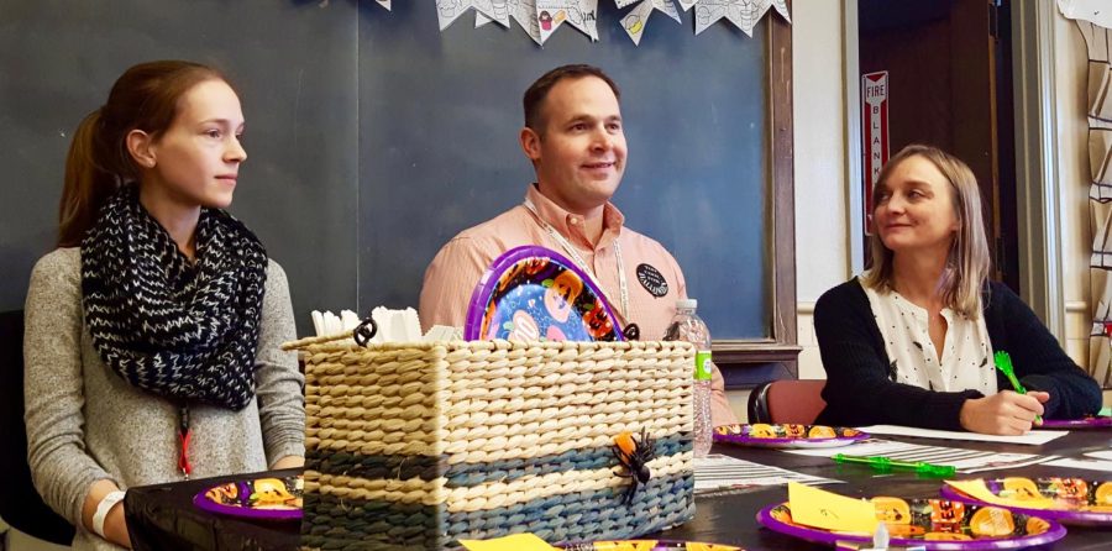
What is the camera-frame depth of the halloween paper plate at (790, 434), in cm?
157.1
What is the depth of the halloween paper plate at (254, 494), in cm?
99.5
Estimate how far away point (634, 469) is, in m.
0.81
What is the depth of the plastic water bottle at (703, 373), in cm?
136.9
